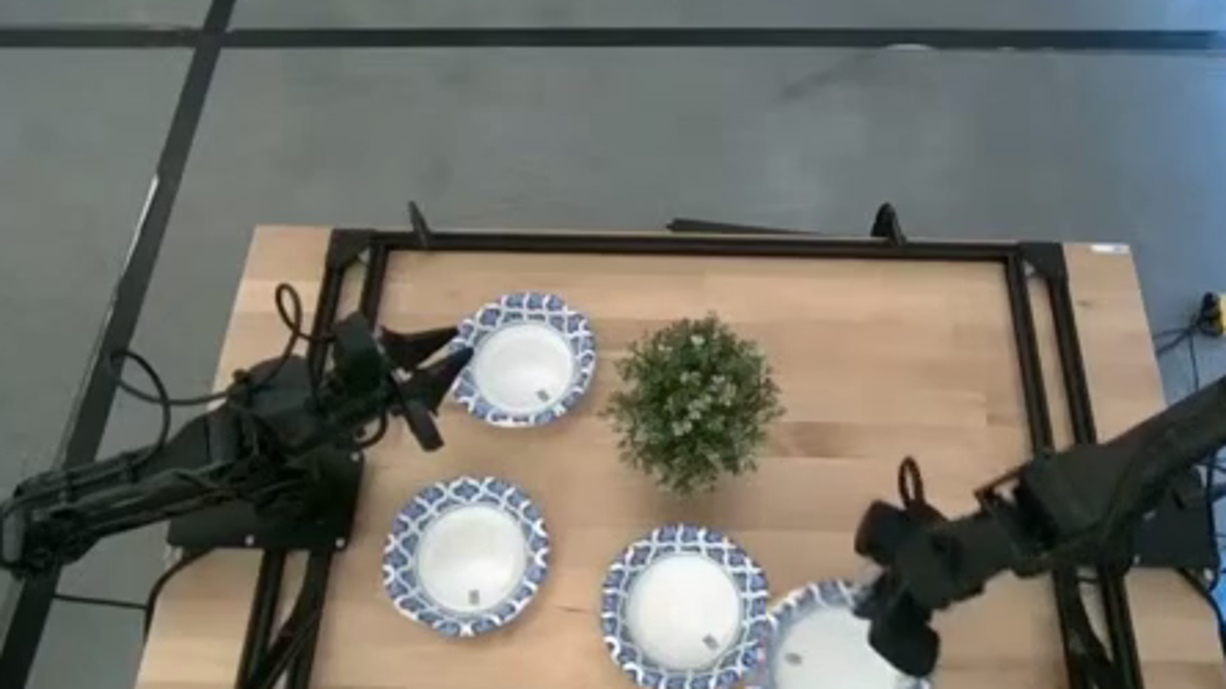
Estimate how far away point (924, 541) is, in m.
0.704
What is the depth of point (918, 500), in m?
0.882
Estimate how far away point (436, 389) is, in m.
0.920
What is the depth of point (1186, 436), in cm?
68.2
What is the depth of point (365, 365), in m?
0.850
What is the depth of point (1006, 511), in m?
0.714
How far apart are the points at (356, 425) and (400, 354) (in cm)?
9.2
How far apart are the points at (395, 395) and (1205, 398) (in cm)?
73.1
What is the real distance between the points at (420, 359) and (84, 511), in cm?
35.2
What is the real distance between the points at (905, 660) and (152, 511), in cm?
76.1
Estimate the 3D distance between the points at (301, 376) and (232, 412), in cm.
11.4
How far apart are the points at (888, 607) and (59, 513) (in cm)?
78.9
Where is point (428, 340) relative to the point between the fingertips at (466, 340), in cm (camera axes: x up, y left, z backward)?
0.0, 3.9, 0.7
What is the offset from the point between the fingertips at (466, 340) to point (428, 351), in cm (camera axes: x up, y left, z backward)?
-1.2, 4.3, -0.4
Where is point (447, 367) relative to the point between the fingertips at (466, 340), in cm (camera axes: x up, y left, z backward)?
-3.0, 1.2, 3.4
